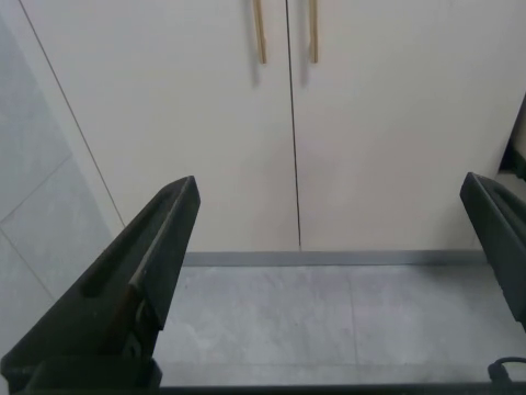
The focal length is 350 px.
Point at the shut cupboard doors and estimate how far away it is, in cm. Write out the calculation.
Position in the image: (396, 121)
Endpoints: (295, 125), (512, 125)
Apparent size = 512 − 295 = 217 px
True size ≈ 41.1 cm
Distance from the camera = focal length × true size ÷ apparent size = 350 × 41.1 ÷ 217 = 66.3 cm
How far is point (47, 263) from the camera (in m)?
0.611
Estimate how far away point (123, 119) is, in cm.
64.5
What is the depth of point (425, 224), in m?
0.830
